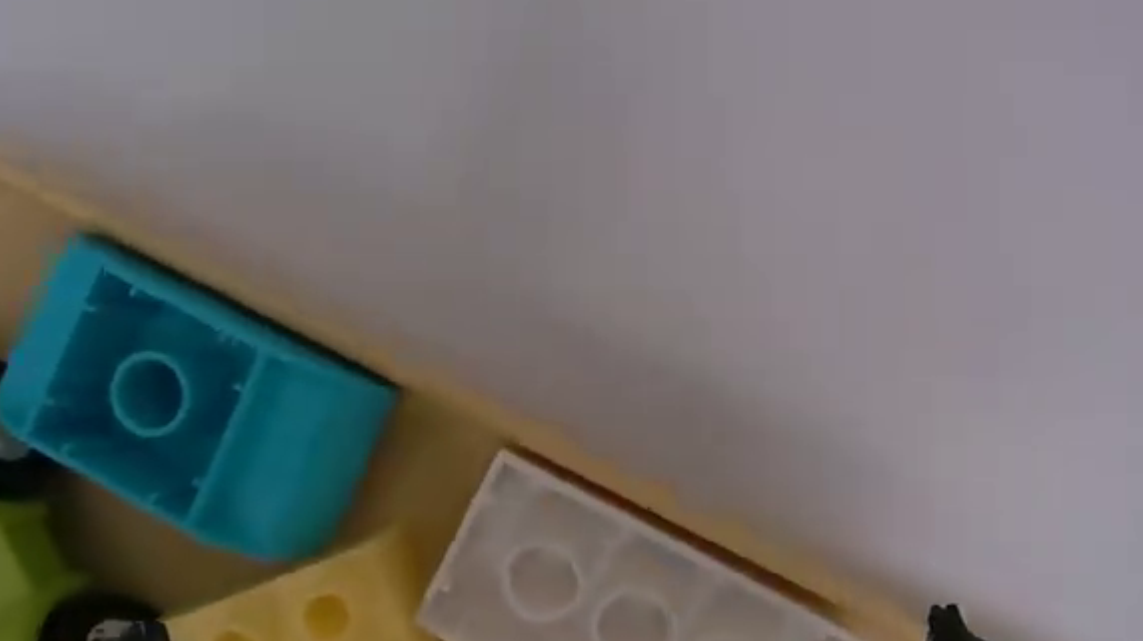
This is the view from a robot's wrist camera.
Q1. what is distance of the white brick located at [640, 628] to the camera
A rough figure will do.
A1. 123 mm

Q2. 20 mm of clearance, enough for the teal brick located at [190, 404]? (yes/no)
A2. no

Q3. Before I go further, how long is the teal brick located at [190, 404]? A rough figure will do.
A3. 59 mm

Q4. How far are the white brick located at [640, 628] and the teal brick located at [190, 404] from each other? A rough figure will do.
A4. 78 mm

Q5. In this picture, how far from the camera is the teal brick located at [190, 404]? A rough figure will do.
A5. 119 mm

